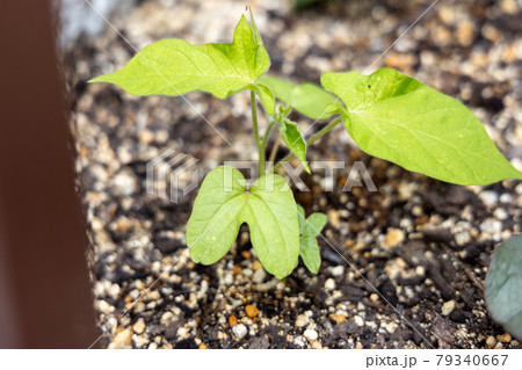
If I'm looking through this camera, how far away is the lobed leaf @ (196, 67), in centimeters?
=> 24.8 centimeters
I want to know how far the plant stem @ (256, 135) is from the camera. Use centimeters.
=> 26.7 centimeters
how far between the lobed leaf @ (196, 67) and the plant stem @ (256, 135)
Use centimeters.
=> 3.4 centimeters
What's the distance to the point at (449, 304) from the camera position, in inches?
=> 10.3 inches
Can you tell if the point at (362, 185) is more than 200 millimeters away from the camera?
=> yes
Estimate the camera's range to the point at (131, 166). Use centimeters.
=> 31.5 centimeters
